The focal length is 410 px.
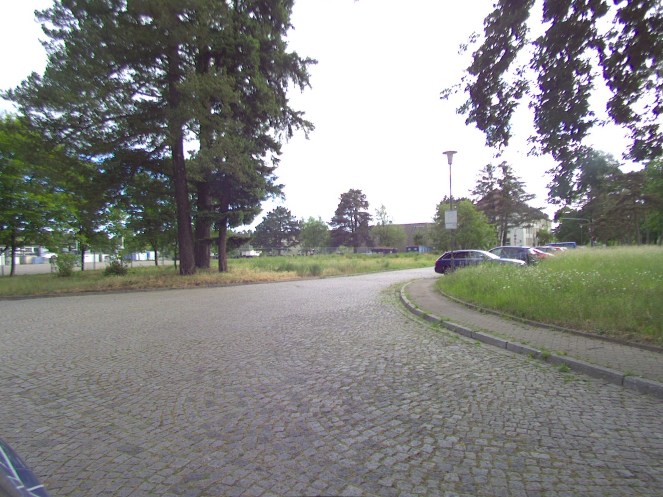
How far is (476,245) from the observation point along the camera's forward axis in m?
74.3

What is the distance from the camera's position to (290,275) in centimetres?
2375

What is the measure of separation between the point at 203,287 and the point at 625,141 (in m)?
17.6

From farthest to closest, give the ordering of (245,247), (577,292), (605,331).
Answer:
1. (245,247)
2. (577,292)
3. (605,331)

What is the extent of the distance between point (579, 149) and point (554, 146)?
1.29 ft

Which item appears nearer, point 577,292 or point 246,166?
point 577,292

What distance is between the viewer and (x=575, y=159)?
6.76 meters

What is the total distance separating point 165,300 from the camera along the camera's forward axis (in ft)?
47.7

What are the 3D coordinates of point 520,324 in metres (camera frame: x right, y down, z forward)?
(3.75, 1.47, 8.25)

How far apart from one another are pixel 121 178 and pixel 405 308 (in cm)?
1601

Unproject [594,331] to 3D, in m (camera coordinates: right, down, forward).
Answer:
(4.41, 1.36, 6.96)

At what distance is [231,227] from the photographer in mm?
21495

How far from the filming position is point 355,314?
1072cm

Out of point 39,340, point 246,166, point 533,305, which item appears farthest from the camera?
point 246,166

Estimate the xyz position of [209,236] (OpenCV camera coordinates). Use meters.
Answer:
(-7.34, -0.69, 24.82)

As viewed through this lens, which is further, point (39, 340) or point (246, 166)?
point (246, 166)

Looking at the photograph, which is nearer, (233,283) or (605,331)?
(605,331)

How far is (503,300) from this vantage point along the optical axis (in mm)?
9669

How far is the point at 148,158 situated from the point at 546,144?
18.3 m

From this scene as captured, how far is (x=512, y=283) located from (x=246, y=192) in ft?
47.1

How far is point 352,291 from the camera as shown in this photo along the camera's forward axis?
658 inches

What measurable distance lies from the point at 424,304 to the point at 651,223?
84.7 m

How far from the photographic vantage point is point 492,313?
9383 mm
